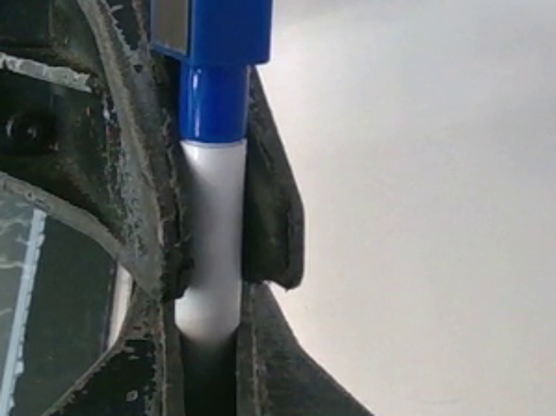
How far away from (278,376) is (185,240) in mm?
21

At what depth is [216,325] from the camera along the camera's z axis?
10.7cm

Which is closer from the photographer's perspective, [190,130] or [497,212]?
[190,130]

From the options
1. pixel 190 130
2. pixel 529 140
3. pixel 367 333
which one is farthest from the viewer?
pixel 529 140

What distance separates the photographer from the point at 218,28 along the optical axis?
0.10m

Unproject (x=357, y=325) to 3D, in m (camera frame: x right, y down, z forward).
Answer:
(0.039, 0.059, 0.406)

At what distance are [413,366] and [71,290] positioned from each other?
212mm

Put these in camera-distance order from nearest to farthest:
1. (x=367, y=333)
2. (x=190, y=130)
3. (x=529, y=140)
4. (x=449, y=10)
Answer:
(x=190, y=130) → (x=367, y=333) → (x=529, y=140) → (x=449, y=10)

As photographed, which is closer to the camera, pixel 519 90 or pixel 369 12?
pixel 519 90

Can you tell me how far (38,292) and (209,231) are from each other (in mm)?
411

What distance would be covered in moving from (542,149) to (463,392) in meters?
0.14

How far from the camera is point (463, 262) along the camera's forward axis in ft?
1.33

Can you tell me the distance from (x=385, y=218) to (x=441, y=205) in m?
0.03

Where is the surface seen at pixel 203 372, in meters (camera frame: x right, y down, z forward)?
(-0.010, 0.022, 0.108)

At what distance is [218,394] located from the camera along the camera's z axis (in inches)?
4.24

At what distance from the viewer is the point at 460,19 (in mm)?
491

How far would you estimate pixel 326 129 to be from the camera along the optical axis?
481 mm

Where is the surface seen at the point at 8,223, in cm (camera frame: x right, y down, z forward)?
(-18.2, 1.1, 52.8)

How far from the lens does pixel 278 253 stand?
0.345 feet

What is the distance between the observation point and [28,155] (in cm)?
15.7

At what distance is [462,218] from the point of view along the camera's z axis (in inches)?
16.50

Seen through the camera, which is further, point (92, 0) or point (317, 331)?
point (317, 331)

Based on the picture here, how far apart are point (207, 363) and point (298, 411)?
24 mm
